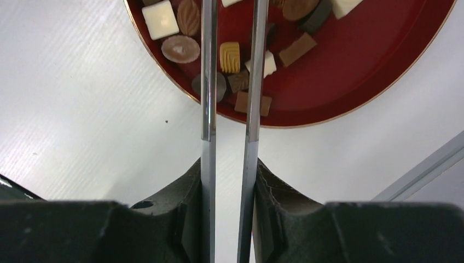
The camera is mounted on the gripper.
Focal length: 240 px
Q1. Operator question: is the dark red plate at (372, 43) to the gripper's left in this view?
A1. No

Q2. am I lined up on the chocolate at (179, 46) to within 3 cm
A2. No

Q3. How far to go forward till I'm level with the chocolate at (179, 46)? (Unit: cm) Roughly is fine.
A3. Around 12 cm to go.

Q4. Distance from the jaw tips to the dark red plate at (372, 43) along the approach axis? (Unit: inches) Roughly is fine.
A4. Something like 6 in.

